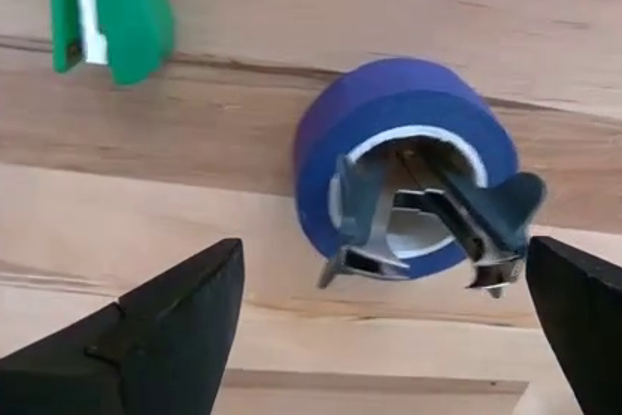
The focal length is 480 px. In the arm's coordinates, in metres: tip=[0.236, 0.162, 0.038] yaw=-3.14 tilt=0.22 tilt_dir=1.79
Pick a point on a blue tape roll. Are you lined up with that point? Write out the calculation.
Blue tape roll: at (403, 93)
Going straight down, the gripper lands at: (389, 215)
Offset right in the picture ≈ 0.004 m
Offset up in the picture ≈ 0.026 m
Picture right, in the arm's axes = (cos(yaw), sin(yaw)) = (cos(-3.14), sin(-3.14)) = (-1.000, -0.002)
Picture up, in the arm's axes = (-sin(yaw), cos(yaw)) = (0.002, -1.000)
Move = offset right × picture right + offset up × picture up = 0.004 × (-1.000, -0.002) + 0.026 × (0.002, -1.000) = (-0.004, -0.026) m
Goal = tip + move = (0.236, 0.162) + (-0.004, -0.026) = (0.232, 0.136) m
Distance to move = √((-0.004)² + (-0.026)²) = 0.026 m
Lined up (within 0.02 m)? 0.026 ≥ 0.02, so no
